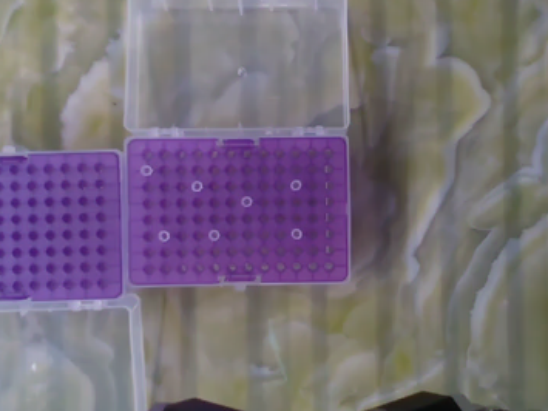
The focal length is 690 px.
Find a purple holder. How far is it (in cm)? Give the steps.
Location: (236, 212)
Opposite edges: (127, 212), (347, 210)
Span in the image = √((347 − 127)² + (212 − 210)²) = 220 px
Physical span ≈ 11.9 cm
Distance = focal length × physical span ÷ span in the image = 690 × 11.9 ÷ 220 = 37.3 cm
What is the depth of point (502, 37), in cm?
42.8
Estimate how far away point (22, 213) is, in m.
0.378
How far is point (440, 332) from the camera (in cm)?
42.7
